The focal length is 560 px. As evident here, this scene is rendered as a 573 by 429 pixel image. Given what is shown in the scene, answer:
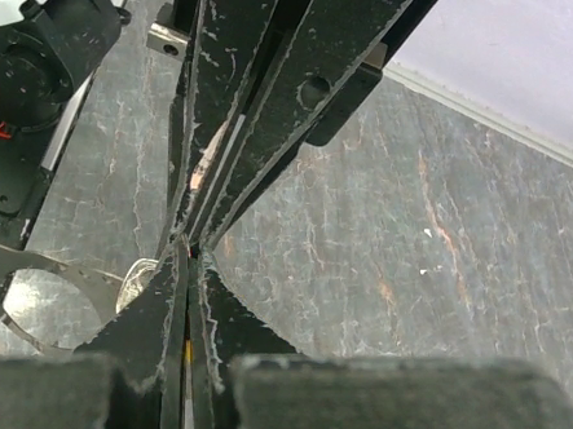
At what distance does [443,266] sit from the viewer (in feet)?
2.035

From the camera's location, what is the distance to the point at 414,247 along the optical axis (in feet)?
2.005

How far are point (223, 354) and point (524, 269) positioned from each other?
0.663 metres

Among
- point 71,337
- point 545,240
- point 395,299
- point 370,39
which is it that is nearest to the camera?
point 370,39

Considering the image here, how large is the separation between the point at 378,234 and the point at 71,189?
0.310 metres

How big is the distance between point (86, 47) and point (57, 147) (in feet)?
0.419

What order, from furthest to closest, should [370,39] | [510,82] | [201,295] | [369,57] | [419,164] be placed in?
[510,82]
[419,164]
[369,57]
[370,39]
[201,295]

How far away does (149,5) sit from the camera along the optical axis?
0.552 m

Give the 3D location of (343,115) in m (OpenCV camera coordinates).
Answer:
(0.019, -0.034, 0.197)

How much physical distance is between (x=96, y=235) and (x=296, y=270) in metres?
0.188

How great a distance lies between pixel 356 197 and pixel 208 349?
0.525 meters

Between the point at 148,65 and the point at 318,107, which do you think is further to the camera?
the point at 148,65

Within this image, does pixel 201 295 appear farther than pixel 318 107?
No

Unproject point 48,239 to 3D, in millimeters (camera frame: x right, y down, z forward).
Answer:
(-189, 21, 422)

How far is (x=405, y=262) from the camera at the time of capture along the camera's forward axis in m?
0.597

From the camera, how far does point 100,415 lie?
32 mm

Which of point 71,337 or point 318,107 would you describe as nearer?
point 318,107

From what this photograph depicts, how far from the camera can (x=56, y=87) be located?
351 millimetres

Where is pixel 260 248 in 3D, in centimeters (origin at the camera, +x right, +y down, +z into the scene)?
(-2.6, 3.1, 51.6)

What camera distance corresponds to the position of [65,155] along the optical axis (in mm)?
452

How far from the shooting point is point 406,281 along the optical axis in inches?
23.22

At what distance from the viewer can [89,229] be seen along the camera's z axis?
0.442m

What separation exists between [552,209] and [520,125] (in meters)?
0.121
